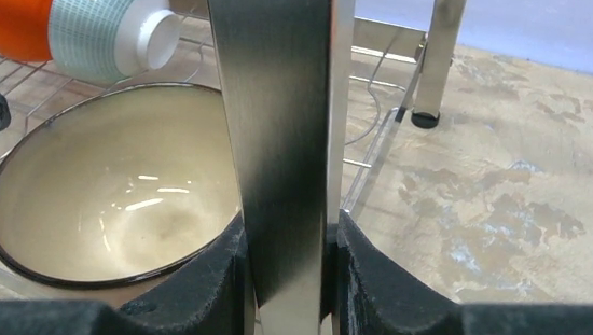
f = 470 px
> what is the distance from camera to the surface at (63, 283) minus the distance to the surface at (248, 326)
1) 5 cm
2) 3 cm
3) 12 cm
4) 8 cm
4)
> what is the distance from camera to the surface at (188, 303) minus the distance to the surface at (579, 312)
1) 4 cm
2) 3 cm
1)
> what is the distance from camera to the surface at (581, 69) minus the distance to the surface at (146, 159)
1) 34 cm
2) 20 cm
2)
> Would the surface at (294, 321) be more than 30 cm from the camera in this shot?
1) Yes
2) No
2)
